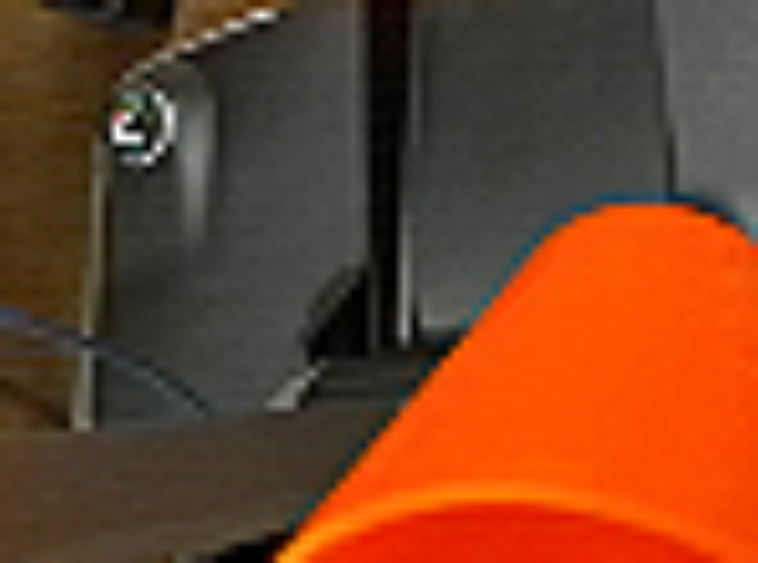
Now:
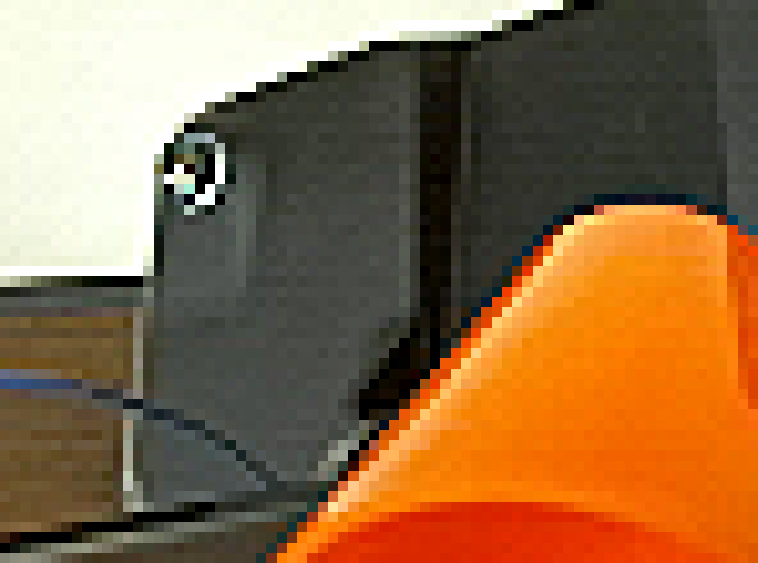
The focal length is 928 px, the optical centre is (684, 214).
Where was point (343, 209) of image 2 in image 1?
[291, 161]
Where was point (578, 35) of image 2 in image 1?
out of view
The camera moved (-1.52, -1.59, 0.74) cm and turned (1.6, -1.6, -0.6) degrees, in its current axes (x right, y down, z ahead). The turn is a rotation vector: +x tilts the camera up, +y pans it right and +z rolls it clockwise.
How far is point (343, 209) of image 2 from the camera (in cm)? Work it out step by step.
Match in image 1: (291, 161)
Lens distortion: small
Without the rotation = (291, 161) rotated by (-1.6, 1.6, 0.6) degrees = (322, 183)
Disparity in y = 183 − 209 = -26 px
Pixels from centre = 183 − 214 = -31 px
Depth = (focal length × move down − pixels from centre × move ahead) / disparity = (928 × (-1.59) − (-31) × 0.74) / (-26) = (-1475.52 − (-22.94)) / (-26) = -1452.58 / (-26) = 55.9 cm
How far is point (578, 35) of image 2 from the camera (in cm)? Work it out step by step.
Match in image 1: out of view, so can't triangulate
Depth by eye ≈ 56.9 cm
